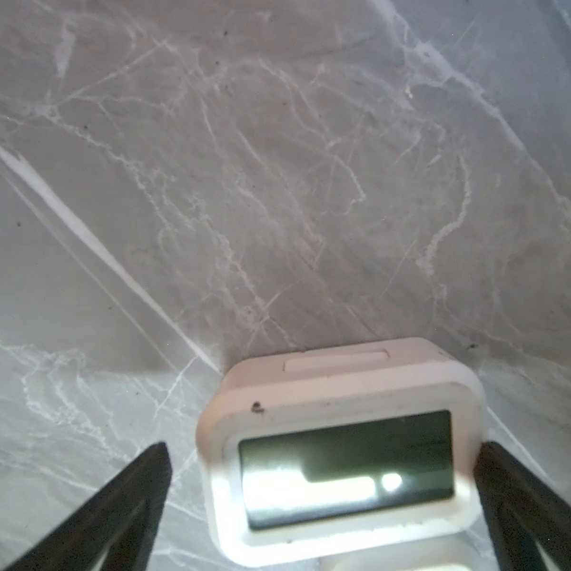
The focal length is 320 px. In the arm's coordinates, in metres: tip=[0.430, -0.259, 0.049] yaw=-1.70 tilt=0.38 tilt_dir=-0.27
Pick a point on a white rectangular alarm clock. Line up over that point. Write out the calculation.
White rectangular alarm clock: pixel (343, 469)
Where the gripper would land: (325, 456)
Gap right in the picture ~ 0.006 m
Gap up in the picture ~ -0.004 m
Picture right, in the arm's axes = (cos(yaw), sin(yaw)) = (cos(-1.70), sin(-1.70)) = (-0.129, -0.992)
Picture up, in the arm's axes = (-sin(yaw), cos(yaw)) = (0.992, -0.129)
Move = gap right * picture right + gap up * picture up = 0.006 * (-0.129, -0.992) + (-0.004) * (0.992, -0.129) = (-0.005, -0.005) m
Target = tip + move = (0.430, -0.259) + (-0.005, -0.005) = (0.425, -0.264) m
Distance to move = sqrt((-0.005)**2 + (-0.005)**2) = 0.007 m
Lined up already (within 0.02 m)? 0.007 < 0.02, so yes
